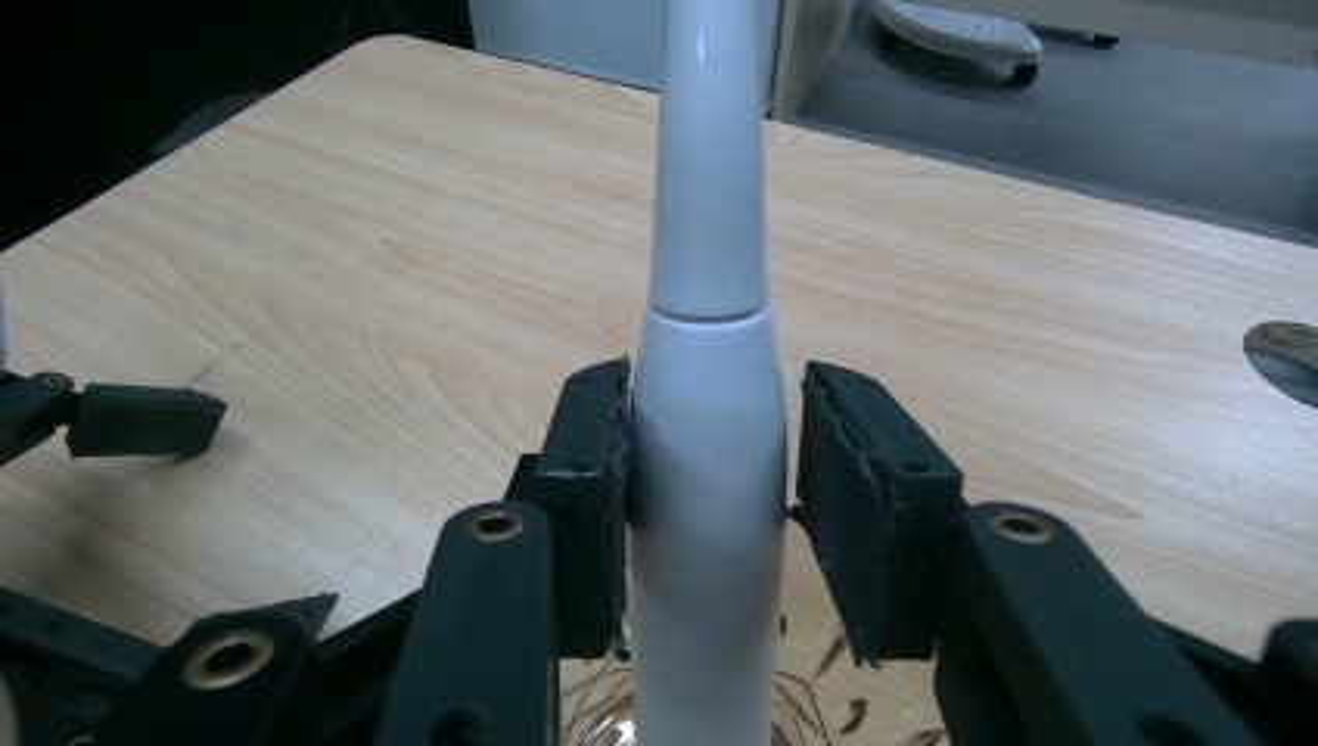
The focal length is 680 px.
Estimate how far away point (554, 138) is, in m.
0.38
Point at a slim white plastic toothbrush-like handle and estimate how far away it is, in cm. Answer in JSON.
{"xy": [707, 467], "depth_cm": 8.9}
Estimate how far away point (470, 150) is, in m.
0.37
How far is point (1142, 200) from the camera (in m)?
1.29
